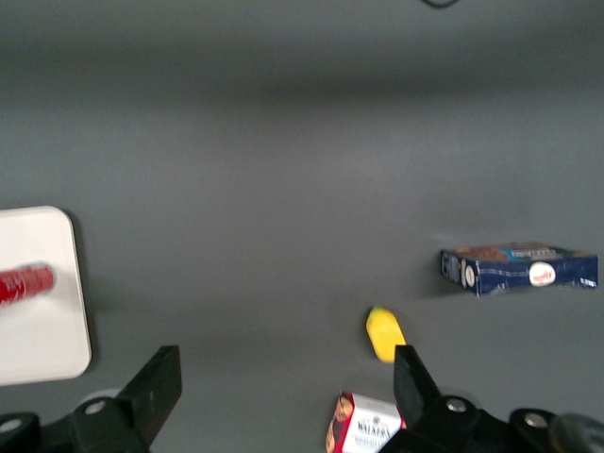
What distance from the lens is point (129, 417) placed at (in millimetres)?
102

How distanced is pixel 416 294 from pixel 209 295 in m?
0.323

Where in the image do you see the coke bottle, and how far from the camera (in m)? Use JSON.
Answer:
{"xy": [24, 286], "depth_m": 0.482}

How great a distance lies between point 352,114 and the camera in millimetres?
552

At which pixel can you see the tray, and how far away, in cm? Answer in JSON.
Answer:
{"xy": [38, 350], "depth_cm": 56.0}

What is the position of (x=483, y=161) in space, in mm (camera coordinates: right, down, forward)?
(273, -100, 556)

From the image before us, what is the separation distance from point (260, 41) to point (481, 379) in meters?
0.625

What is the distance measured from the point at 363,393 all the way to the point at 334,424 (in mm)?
65

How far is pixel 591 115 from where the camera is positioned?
0.553 m

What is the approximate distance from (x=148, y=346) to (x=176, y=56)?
44.8 cm

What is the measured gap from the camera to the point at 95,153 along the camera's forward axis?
1.813ft

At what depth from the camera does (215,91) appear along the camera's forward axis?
0.549m

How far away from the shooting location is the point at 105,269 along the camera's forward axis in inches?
22.14

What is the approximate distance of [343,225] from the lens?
55.8 centimetres

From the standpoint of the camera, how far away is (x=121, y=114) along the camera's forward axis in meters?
0.549

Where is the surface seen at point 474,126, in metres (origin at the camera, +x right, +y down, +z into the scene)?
(0.257, -0.154, 0.554)
